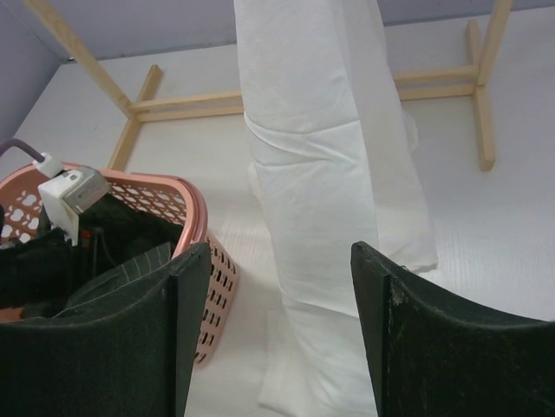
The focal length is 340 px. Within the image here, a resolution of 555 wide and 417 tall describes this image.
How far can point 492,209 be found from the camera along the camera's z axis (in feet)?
1.348

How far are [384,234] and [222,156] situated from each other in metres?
0.297

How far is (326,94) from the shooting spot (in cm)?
19.4

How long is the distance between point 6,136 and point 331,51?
0.895 metres

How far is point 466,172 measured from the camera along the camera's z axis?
0.441m

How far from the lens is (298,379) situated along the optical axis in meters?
0.369

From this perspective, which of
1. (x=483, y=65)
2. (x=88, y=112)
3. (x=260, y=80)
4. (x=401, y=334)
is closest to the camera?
(x=401, y=334)

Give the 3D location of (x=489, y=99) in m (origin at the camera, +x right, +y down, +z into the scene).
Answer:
(0.284, -0.156, 0.464)

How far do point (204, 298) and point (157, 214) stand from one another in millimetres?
300

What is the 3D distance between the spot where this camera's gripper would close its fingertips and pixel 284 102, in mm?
91

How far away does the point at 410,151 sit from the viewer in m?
0.467

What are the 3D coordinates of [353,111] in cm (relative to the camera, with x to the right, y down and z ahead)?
(4.2, -6.1, 20.4)

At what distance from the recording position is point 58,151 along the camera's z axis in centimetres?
69.1

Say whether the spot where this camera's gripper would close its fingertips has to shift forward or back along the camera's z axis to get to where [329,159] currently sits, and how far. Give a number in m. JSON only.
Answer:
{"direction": "forward", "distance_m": 0.060}

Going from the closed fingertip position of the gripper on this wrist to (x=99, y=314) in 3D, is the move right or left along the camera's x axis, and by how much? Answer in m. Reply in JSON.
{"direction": "left", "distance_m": 0.038}

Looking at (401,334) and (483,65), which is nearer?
(401,334)

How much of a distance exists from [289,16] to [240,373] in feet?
1.220

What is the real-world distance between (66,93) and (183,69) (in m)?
0.309

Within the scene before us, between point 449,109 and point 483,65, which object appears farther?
point 449,109

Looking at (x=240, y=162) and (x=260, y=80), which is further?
(x=240, y=162)

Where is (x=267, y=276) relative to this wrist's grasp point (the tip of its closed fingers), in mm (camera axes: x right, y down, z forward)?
(-20, 68, 299)

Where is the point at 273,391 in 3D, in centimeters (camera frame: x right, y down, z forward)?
(-1.1, 19.7, 37.5)

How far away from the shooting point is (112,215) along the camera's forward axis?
15.33 inches

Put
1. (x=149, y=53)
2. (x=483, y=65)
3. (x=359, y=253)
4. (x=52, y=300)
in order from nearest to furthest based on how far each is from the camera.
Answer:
(x=359, y=253) → (x=52, y=300) → (x=483, y=65) → (x=149, y=53)

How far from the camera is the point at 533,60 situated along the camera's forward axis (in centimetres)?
49.5

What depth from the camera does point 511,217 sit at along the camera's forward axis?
0.401 m

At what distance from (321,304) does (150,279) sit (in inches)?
7.59
